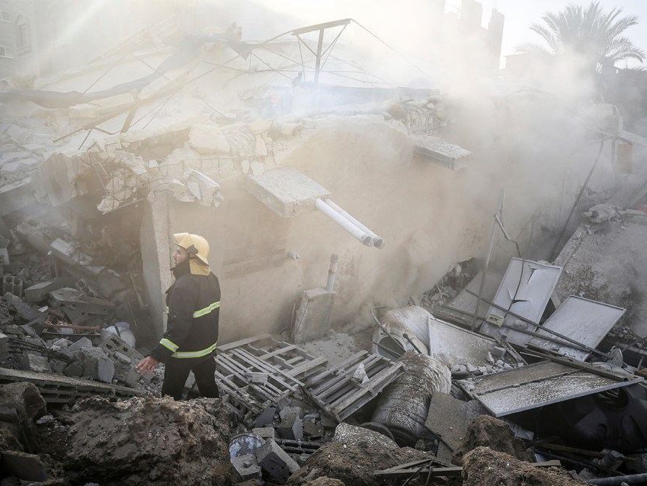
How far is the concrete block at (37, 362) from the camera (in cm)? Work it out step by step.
Edges: (20, 361), (50, 366)
Actual size ≈ 28.4 cm
Size in the image = √((50 − 20)² + (366 − 361)²) = 30 px
Focal length ≈ 490 px
Distance from the camera = focal length × actual size ÷ size in the image = 490 × 28.4 ÷ 30 = 463.9 cm
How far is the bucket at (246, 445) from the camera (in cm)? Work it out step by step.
Edges: (228, 447), (263, 441)
Actual size ≈ 29.0 cm
Size in the image = √((263 − 228)² + (447 − 441)²) = 36 px
Distance from the camera = focal length × actual size ÷ size in the image = 490 × 29.0 ÷ 36 = 394.7 cm
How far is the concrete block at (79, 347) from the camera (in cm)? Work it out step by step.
Edges: (65, 352), (91, 341)
Actual size ≈ 31.1 cm
Size in the image = √((91 − 65)² + (352 − 341)²) = 28 px
Distance from the camera = focal length × actual size ÷ size in the image = 490 × 31.1 ÷ 28 = 544.2 cm
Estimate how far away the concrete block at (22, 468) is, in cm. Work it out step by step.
Edges: (3, 464), (47, 470)
Actual size ≈ 24.8 cm
Size in the image = √((47 − 3)² + (470 − 464)²) = 44 px
Distance from the camera = focal length × actual size ÷ size in the image = 490 × 24.8 ÷ 44 = 276.2 cm
